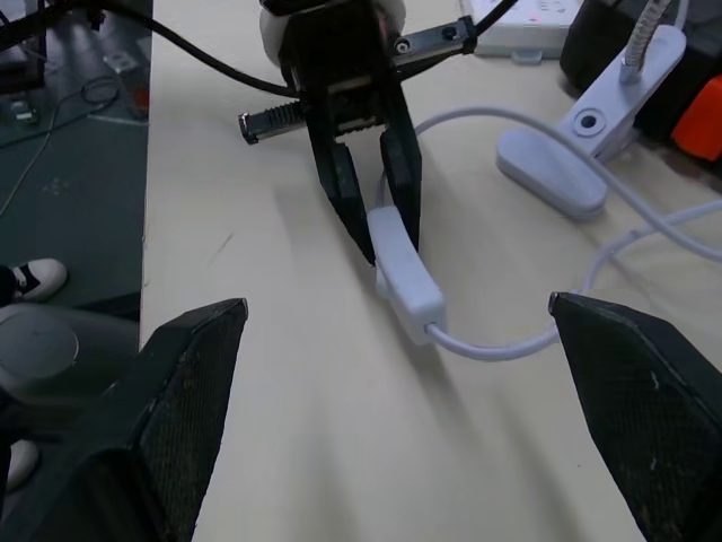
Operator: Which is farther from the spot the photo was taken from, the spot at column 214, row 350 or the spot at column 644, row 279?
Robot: The spot at column 644, row 279 lies farther out.
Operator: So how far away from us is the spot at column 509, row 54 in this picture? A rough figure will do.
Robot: It's 35 centimetres away.
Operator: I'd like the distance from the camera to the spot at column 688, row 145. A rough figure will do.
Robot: 27 centimetres or so.
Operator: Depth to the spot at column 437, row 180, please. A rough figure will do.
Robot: Roughly 28 centimetres.
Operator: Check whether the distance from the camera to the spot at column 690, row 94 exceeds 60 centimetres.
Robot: Nope
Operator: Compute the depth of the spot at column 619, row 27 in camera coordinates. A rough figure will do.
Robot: Roughly 28 centimetres from the viewpoint.
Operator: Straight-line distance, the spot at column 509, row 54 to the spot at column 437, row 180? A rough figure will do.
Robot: Roughly 16 centimetres in a straight line.
